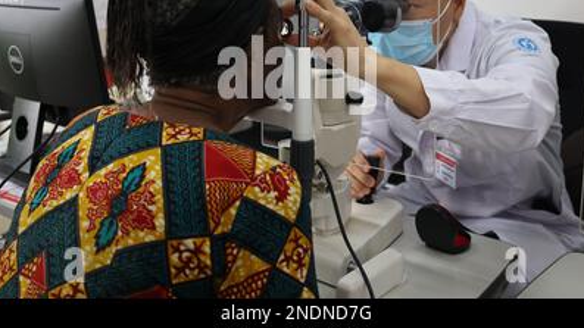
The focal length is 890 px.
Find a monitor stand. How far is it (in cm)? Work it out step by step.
Location: (19, 143)
Edges: (8, 177), (34, 102)
Apparent size = sqrt((34 - 8)^2 + (177 - 102)^2) = 79 px
Real size ≈ 19.8 cm
Distance = focal length * real size / apparent size = 890 * 19.8 / 79 = 223.1 cm
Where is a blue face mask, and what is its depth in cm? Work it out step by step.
Location: (411, 41)
Edges: (378, 52), (449, 31)
Apparent size = sqrt((449 - 378)^2 + (52 - 31)^2) = 74 px
Real size ≈ 16.8 cm
Distance = focal length * real size / apparent size = 890 * 16.8 / 74 = 202.1 cm
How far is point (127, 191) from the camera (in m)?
1.360
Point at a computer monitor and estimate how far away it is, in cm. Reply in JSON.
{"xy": [40, 63], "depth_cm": 204.4}
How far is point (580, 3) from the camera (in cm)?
190.7
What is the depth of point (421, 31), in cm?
201.6
